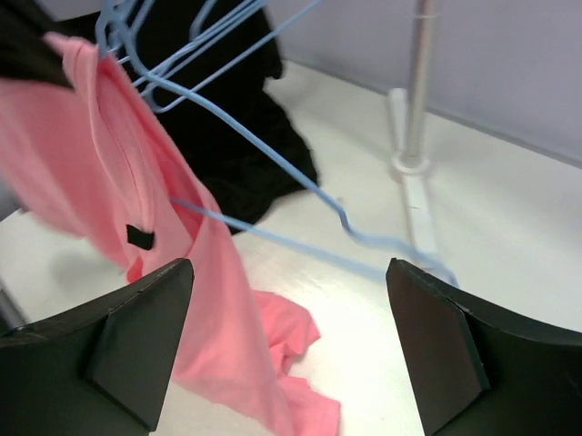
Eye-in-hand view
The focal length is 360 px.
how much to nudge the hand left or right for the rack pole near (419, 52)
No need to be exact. 15 cm to the right
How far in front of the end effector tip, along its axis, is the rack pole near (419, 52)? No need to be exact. 33 cm
